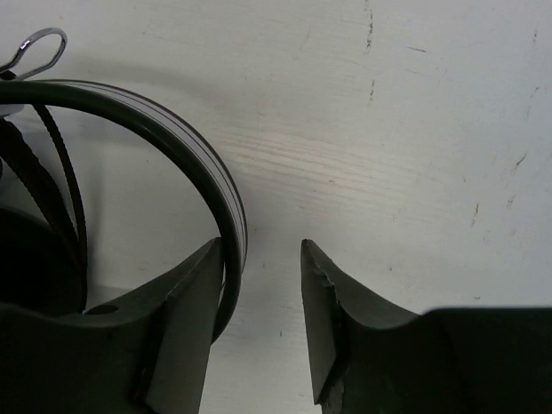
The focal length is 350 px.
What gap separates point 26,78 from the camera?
8.33 inches

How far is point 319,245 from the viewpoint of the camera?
223 millimetres

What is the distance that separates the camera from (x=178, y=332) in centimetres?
8.0

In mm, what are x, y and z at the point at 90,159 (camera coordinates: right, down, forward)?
(-116, -30, 216)

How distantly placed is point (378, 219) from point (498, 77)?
0.12 m

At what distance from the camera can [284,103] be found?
0.22m

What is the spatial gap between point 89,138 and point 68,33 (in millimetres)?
64

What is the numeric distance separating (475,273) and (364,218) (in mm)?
83

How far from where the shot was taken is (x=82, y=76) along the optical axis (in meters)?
0.21

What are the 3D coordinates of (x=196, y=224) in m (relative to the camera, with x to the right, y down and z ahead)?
(-0.050, 0.011, 0.220)

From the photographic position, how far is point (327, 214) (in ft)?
0.73

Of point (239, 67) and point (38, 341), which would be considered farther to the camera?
point (239, 67)

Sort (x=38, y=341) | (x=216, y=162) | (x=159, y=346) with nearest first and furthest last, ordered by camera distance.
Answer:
1. (x=38, y=341)
2. (x=159, y=346)
3. (x=216, y=162)

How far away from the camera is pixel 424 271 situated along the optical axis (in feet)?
0.74

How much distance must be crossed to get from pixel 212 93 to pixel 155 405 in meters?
0.18

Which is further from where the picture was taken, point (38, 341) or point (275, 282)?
point (275, 282)

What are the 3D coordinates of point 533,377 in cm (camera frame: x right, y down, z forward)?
(2.3, 1.5, 3.1)

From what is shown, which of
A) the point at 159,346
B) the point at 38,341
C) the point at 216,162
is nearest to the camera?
the point at 38,341

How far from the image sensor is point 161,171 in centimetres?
21.8

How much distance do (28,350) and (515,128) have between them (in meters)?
0.27

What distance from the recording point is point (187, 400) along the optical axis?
93 millimetres

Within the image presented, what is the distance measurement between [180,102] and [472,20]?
19.0cm

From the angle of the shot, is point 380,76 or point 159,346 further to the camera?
point 380,76
